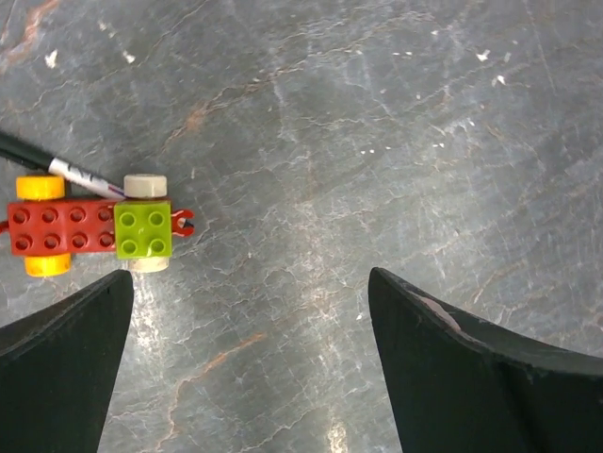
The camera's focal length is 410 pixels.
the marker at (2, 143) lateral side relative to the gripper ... left
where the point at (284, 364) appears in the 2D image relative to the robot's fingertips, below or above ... below
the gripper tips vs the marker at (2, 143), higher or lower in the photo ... lower
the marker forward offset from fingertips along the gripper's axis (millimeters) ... 119
